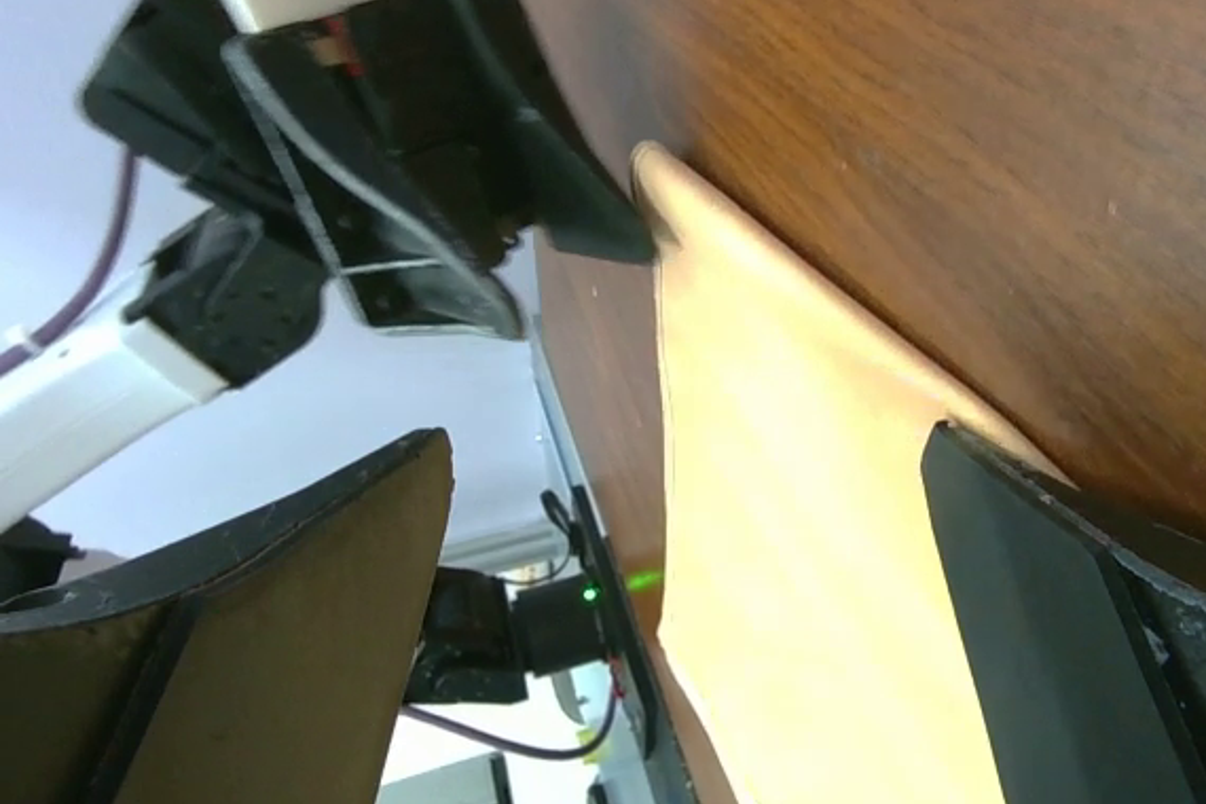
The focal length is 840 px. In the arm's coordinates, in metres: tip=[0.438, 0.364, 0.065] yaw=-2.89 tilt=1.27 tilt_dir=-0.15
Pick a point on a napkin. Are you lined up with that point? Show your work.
Napkin: at (826, 538)
Spot straight below the gripper: (893, 398)
Offset right in the picture: about -0.024 m
Offset up in the picture: about -0.057 m
Picture right, in the arm's axes = (cos(yaw), sin(yaw)) = (cos(-2.89), sin(-2.89)) = (-0.969, -0.249)
Picture up, in the arm's axes = (-sin(yaw), cos(yaw)) = (0.249, -0.969)
Move = offset right * picture right + offset up * picture up = -0.024 * (-0.969, -0.249) + (-0.057) * (0.249, -0.969) = (0.009, 0.061) m
New position = tip + move = (0.438, 0.364) + (0.009, 0.061) = (0.447, 0.425) m
Distance to move = sqrt(0.009^2 + 0.061^2) = 0.062 m
Lined up (within 0.02 m)? 0.062 >= 0.02, so no
